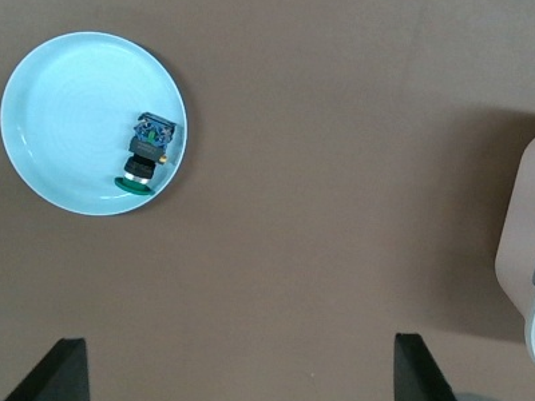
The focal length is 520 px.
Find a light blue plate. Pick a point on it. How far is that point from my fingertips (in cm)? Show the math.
Where the fingertips would meet: at (244, 344), depth ≈ 16.4 cm
Light blue plate: at (78, 92), depth ≈ 51.8 cm
Forward = object depth - fingertip depth = 51.8 - 16.4 = 35.4 cm
Right of the fingertips ≈ -18.9 cm
Down from the fingertips ≈ -11.8 cm
Total distance = √(forward² + right² + down²) = √(35.4² + (-18.9)² + (-11.8)²) = 41.8 cm
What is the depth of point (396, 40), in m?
0.517
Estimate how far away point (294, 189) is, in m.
0.545
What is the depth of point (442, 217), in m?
0.555
